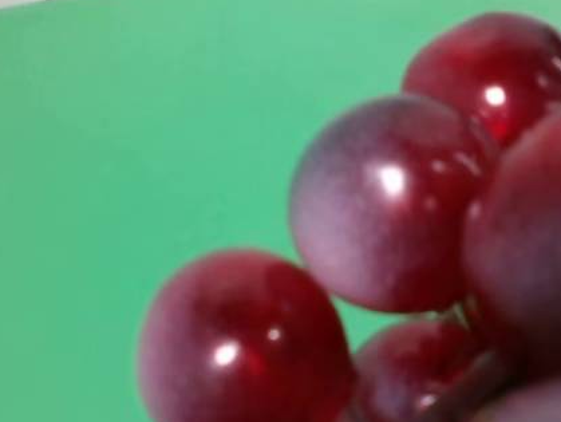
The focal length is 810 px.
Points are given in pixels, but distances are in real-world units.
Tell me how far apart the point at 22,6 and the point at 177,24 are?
11.8 centimetres

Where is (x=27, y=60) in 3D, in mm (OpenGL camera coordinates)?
(-143, 84, -460)

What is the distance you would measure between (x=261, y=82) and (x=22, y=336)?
0.179 m

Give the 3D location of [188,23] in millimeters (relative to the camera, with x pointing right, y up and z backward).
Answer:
(-52, 106, -465)

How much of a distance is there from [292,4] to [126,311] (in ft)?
0.738

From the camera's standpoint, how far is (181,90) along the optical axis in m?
0.421

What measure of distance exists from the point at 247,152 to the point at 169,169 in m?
0.037

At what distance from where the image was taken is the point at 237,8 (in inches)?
18.40

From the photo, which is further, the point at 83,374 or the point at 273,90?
the point at 273,90

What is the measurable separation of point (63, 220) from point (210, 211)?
0.067 metres

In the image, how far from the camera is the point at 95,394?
0.946 ft

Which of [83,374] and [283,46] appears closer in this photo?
[83,374]

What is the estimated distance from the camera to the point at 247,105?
405mm

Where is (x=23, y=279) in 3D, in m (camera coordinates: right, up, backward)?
(-0.107, -0.029, -0.337)

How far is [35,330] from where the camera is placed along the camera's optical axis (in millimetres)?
314

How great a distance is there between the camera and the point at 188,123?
1.315 ft

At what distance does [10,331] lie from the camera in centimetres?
31.5

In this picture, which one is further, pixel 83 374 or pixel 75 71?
pixel 75 71

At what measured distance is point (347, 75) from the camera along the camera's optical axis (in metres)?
0.411

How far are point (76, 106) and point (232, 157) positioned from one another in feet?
0.323

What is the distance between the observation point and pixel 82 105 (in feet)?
1.387
